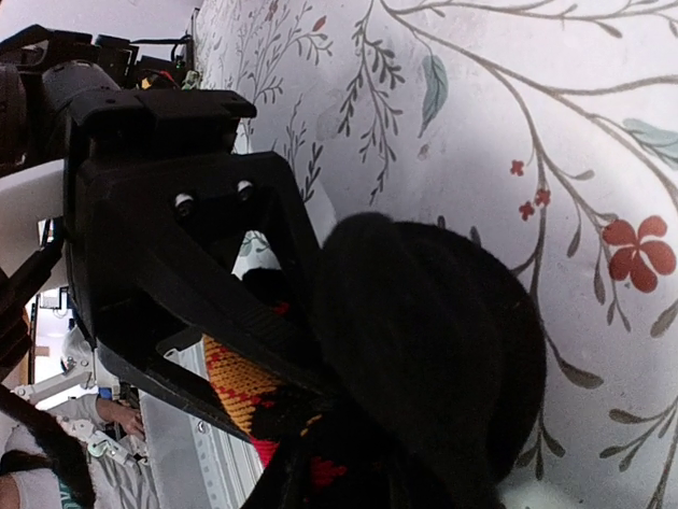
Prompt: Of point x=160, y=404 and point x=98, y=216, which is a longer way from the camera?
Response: Point x=160, y=404, by depth.

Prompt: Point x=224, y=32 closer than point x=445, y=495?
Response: No

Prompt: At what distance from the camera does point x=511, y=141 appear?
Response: About 7.8 cm.

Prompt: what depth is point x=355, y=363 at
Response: It's 7.7 cm away.

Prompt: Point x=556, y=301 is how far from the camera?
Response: Estimated at 6.8 cm.

